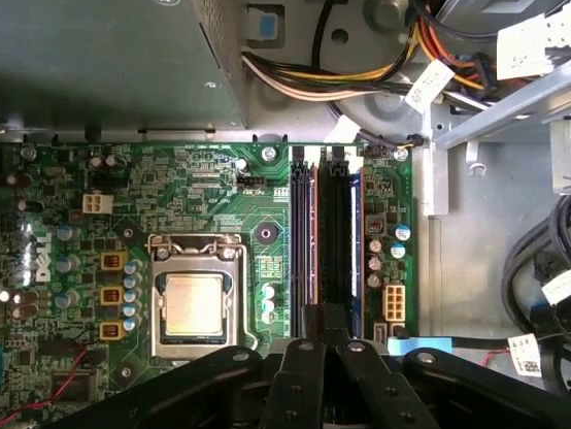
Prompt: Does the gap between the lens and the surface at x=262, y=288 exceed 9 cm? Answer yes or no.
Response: yes

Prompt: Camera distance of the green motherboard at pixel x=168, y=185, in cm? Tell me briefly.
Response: Approximately 22.3 cm.

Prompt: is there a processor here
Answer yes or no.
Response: yes

